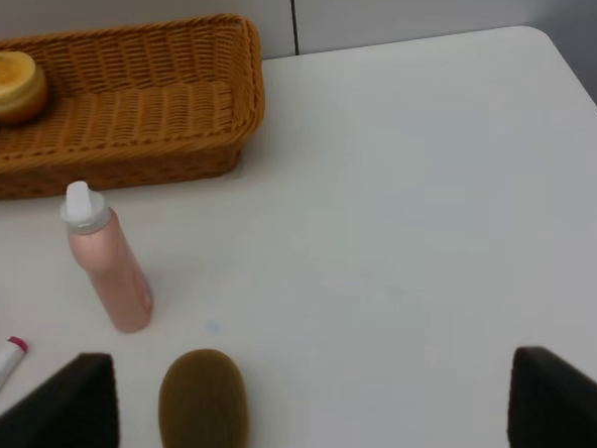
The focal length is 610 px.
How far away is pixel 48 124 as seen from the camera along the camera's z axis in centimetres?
61.1

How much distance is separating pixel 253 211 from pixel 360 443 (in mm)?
214

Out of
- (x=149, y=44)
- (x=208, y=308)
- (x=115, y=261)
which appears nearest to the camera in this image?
(x=115, y=261)

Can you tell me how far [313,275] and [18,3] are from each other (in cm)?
40.3

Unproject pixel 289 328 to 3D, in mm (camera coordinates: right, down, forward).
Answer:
(-6, 75, 434)

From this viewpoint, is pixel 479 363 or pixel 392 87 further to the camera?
pixel 392 87

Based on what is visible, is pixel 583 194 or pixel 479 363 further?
pixel 583 194

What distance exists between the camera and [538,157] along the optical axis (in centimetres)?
52.7

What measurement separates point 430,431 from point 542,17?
48.2cm

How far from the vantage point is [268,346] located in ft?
1.397

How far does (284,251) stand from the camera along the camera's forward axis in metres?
0.481

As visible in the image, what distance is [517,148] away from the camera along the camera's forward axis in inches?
21.13

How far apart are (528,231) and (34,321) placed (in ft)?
1.253

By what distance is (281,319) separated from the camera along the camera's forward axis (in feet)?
1.443

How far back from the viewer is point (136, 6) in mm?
608

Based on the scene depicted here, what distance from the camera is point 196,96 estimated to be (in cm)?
62.2

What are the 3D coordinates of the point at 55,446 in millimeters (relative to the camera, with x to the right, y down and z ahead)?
(-37, 34, 93)
